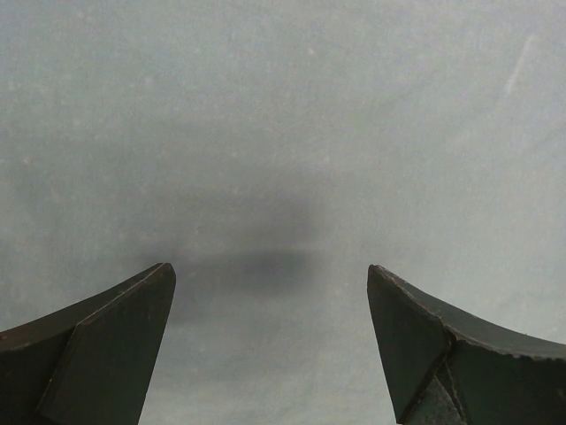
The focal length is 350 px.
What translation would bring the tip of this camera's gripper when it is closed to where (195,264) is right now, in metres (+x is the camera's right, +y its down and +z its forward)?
(-0.038, 0.000, 0.024)

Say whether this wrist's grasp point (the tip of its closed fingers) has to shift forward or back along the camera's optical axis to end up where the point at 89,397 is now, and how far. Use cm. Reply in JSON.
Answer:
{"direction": "back", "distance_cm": 6.4}

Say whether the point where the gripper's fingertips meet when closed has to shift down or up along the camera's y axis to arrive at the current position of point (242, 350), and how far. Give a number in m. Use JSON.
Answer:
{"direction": "down", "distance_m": 0.049}

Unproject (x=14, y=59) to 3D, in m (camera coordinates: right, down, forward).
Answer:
(-0.111, -0.063, 0.139)

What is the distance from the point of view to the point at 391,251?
203 millimetres

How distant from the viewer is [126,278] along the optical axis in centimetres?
16.5

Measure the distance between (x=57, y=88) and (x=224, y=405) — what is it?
177 millimetres

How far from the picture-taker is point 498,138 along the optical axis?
0.210 metres

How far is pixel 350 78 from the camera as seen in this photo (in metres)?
0.178

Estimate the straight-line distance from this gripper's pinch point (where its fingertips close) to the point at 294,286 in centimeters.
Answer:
4.5

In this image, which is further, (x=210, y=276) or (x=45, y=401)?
(x=210, y=276)

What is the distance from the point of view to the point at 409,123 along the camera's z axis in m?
0.192

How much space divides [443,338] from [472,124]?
16.8cm

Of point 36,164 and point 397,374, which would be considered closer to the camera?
point 397,374

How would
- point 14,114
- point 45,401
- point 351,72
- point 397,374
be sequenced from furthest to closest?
point 351,72, point 14,114, point 397,374, point 45,401

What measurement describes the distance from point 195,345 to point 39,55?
15.0 centimetres

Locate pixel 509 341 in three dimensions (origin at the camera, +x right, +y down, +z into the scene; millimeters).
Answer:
(46, 26, 71)

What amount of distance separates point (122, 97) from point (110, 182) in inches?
1.50

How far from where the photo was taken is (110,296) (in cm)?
10.2

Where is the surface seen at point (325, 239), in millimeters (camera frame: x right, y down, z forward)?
(20, 13, 190)

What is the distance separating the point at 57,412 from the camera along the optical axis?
0.072m

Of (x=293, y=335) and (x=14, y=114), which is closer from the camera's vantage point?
(x=14, y=114)

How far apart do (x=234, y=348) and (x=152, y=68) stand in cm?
14.5

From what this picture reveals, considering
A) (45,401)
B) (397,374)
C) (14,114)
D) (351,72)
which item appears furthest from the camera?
(351,72)

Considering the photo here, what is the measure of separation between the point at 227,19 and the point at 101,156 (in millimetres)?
85

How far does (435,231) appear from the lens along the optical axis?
0.209 meters

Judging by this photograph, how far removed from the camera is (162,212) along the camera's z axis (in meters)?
0.164
